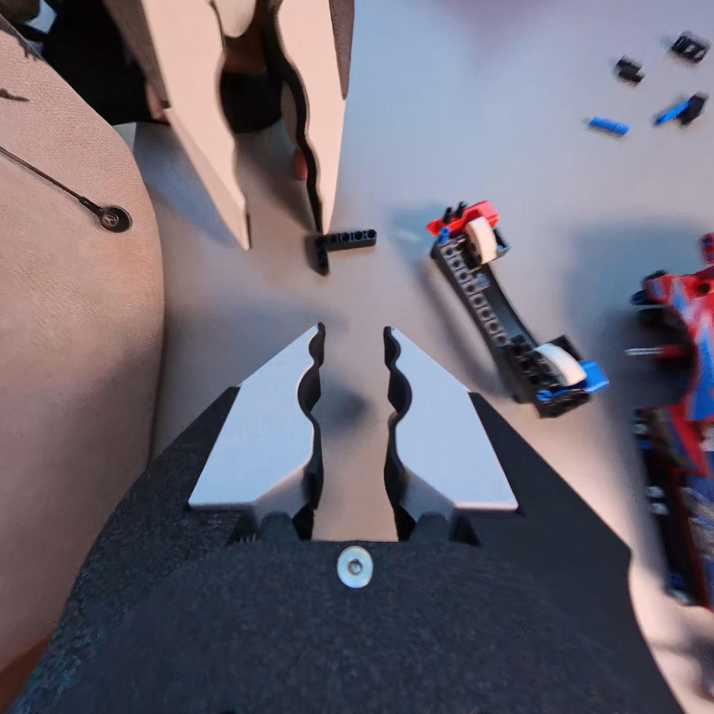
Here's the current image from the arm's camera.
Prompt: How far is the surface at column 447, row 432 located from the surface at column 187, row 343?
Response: Roughly 16.5cm in a straight line.

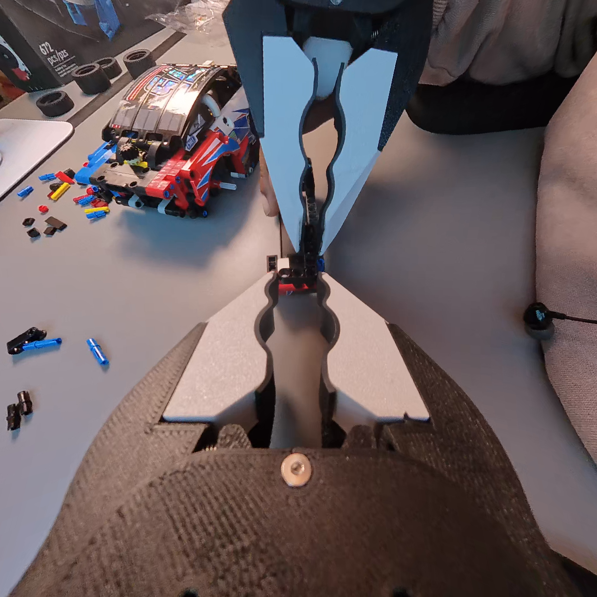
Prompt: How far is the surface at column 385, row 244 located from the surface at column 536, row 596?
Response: Roughly 18.7cm in a straight line.

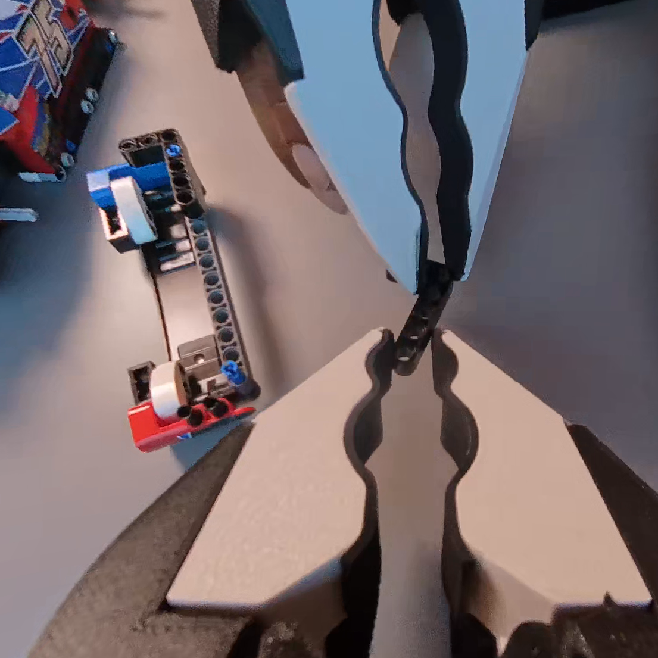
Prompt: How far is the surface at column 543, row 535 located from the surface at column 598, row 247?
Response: Roughly 16.7cm in a straight line.

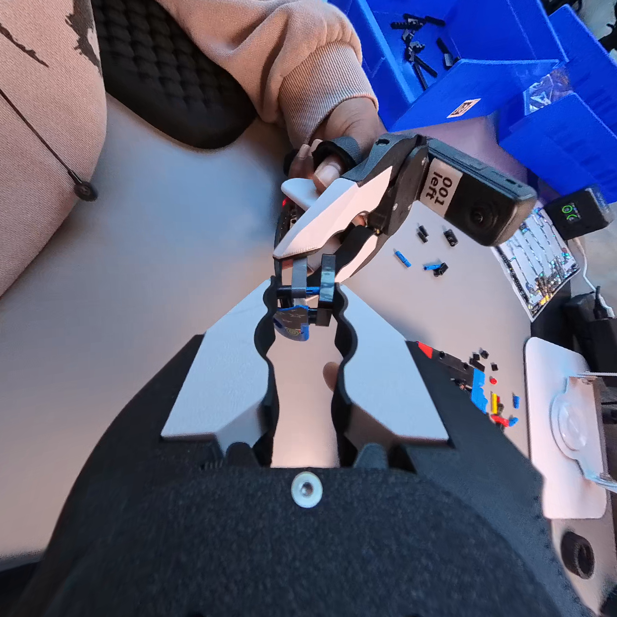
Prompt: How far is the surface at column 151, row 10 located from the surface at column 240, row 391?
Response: Roughly 34.1cm in a straight line.

